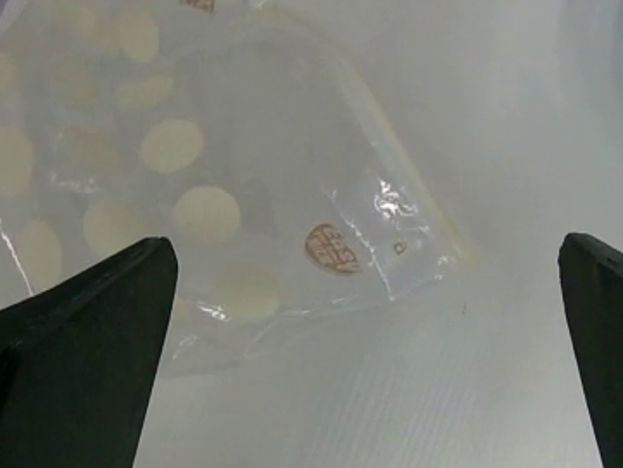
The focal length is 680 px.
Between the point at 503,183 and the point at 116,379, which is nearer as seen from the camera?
the point at 116,379

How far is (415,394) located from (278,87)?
20.9 centimetres

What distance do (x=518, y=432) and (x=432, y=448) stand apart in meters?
0.051

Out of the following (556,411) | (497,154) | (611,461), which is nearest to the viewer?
(611,461)

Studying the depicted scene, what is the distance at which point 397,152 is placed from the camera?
1.391 feet

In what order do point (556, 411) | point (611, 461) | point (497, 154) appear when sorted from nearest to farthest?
point (611, 461) < point (556, 411) < point (497, 154)

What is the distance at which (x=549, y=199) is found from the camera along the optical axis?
0.413 meters

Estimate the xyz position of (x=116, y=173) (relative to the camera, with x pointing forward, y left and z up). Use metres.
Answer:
(0.434, 0.123, 0.039)

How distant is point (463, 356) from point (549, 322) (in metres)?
0.056

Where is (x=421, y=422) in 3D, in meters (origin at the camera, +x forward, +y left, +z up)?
(0.399, -0.065, -0.108)

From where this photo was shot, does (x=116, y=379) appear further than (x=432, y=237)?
No

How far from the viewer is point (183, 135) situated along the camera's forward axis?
0.435 m

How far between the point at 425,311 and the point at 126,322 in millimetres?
304

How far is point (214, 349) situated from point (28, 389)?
1.071 ft

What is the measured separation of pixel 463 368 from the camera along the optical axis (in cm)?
40.2

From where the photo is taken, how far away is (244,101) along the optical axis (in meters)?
0.436

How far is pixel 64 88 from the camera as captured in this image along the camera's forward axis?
44.5 centimetres

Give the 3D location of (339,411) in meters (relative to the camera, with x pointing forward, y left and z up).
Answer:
(0.403, -0.017, -0.102)

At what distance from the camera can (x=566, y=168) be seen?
41.6cm

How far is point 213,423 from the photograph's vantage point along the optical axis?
0.407 m

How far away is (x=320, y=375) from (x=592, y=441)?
163mm

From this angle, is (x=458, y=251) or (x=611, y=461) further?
(x=458, y=251)

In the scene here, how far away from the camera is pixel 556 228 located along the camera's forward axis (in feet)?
1.347
